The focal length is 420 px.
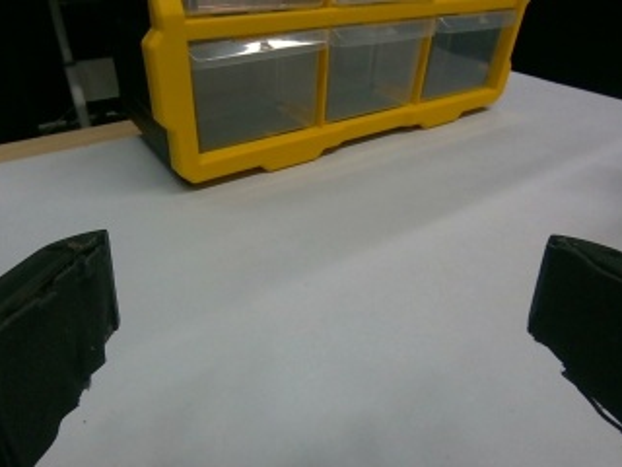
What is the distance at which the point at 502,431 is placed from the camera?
0.180 meters

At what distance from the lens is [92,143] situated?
0.390 metres

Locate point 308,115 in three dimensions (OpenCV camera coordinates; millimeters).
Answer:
(-3, -101, 362)

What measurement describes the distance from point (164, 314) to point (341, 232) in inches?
5.06

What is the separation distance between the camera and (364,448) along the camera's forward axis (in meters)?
0.169

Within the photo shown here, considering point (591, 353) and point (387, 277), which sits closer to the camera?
point (591, 353)

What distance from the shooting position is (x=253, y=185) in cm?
33.3

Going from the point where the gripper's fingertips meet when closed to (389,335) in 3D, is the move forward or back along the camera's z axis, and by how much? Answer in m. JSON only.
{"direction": "forward", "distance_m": 0.105}

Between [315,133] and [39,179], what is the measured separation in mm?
230

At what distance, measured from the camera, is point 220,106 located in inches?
12.07

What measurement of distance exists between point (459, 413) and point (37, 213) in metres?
0.291

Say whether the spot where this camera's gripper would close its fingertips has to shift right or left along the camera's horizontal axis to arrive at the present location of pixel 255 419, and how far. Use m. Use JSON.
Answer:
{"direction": "left", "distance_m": 0.026}

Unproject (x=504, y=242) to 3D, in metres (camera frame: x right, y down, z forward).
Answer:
(0.130, 0.006, 0.292)

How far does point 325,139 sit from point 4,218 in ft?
0.838

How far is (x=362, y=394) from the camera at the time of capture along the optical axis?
0.189 metres

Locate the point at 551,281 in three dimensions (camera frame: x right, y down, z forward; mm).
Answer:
(40, 8, 72)

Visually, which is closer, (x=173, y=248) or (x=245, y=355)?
(x=245, y=355)

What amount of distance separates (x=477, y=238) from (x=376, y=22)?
195 mm

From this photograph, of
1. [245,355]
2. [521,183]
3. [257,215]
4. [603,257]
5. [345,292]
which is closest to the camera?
[603,257]

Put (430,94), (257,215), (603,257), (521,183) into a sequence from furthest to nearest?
(430,94), (521,183), (257,215), (603,257)

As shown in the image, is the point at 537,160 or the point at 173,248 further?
the point at 537,160

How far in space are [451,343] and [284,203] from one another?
0.154m

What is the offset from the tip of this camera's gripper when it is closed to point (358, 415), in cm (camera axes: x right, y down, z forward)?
(1.7, 7.1, 6.8)

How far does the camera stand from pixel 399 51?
15.31 inches

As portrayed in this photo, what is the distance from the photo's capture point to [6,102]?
4.533ft

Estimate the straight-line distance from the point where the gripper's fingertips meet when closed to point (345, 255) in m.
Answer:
0.157

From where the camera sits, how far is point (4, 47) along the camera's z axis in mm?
1291
